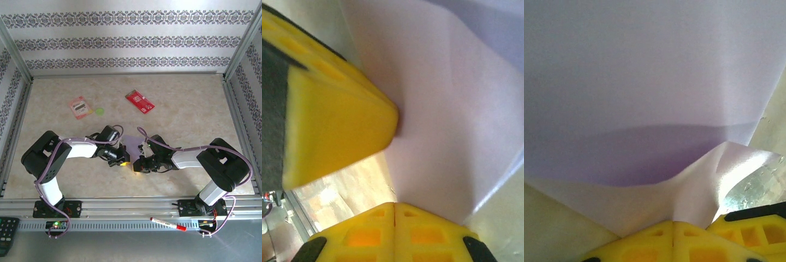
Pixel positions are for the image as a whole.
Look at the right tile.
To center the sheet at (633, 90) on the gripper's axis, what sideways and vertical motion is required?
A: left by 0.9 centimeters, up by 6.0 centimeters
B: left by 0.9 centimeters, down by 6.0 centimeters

A

